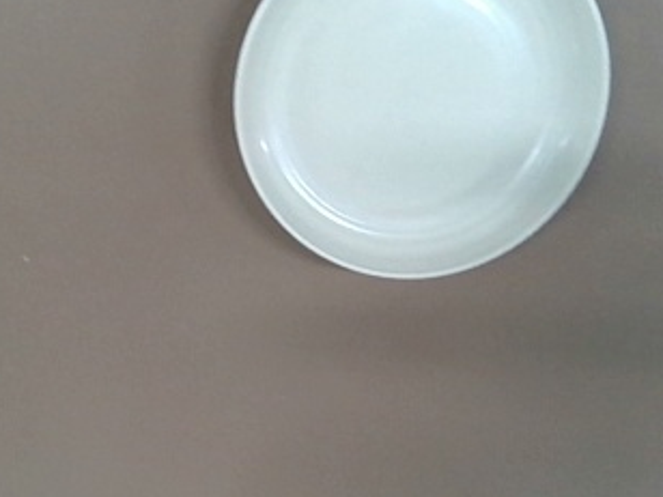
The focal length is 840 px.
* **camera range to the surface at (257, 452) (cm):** 53.9
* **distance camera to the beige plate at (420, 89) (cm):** 47.0
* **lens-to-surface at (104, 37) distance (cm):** 44.7
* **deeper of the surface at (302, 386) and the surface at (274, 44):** surface at (302, 386)
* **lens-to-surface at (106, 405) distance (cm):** 51.7
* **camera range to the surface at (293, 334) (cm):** 51.5
